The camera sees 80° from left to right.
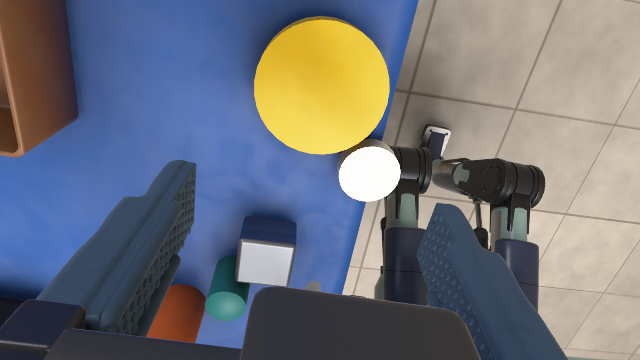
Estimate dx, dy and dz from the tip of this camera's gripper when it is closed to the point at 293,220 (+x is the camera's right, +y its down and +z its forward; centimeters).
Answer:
(-1.7, 1.6, 12.2)

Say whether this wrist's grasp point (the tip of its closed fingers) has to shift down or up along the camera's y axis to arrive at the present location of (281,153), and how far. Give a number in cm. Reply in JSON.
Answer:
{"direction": "up", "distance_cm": 3.0}

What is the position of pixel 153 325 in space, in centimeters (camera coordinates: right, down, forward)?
(-11.6, 10.2, 27.0)

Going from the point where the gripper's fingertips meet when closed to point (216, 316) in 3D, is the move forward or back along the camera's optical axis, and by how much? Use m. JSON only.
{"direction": "forward", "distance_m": 0.106}

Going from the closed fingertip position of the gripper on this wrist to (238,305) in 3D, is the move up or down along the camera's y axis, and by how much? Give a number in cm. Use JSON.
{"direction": "down", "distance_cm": 7.2}

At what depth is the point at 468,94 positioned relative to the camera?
40.33 inches

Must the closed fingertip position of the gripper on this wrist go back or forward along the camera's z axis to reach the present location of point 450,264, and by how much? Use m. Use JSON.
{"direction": "back", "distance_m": 0.025}

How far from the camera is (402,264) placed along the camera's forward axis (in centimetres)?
59.6

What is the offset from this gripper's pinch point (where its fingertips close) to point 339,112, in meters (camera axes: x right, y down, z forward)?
(0.014, -0.052, 0.065)

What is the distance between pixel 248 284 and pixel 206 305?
32 millimetres

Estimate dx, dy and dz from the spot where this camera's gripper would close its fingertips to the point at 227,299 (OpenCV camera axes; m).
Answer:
(-0.059, 0.067, 0.100)

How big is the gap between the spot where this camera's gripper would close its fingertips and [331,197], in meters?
0.11

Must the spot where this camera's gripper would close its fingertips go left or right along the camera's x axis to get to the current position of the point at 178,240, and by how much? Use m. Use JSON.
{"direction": "left", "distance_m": 0.047}

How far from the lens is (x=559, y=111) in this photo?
1.06m

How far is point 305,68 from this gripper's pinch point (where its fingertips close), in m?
0.09

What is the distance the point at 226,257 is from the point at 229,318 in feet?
0.15

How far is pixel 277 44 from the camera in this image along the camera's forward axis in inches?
8.01

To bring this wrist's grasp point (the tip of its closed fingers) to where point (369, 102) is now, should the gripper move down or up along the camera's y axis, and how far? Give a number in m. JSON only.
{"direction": "up", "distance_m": 0.057}

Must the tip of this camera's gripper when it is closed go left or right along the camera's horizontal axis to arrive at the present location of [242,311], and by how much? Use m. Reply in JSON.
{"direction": "left", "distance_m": 0.051}

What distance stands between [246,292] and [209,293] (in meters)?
0.03
